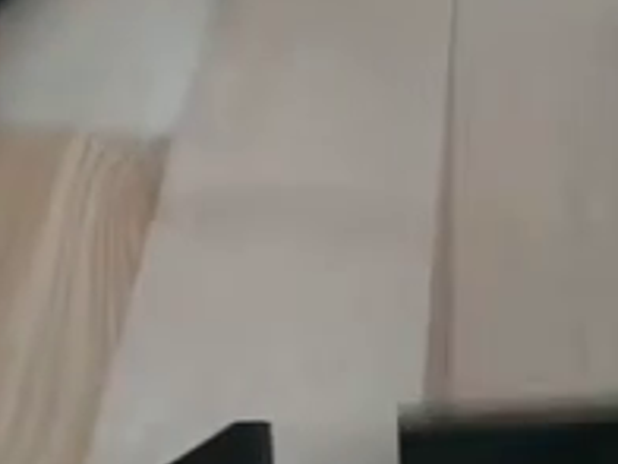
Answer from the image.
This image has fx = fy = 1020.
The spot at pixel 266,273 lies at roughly 6.1 inches from the camera.
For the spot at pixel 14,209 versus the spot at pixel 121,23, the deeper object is the spot at pixel 121,23.
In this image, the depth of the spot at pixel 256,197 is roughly 6.5 inches.
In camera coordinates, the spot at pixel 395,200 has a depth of 6.3 inches.
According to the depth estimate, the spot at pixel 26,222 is 6.5 inches from the camera.
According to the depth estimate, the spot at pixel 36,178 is 6.7 inches from the camera.
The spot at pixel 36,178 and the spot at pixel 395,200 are 2.3 inches apart.
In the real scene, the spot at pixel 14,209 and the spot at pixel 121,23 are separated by 1.7 inches, point to point.
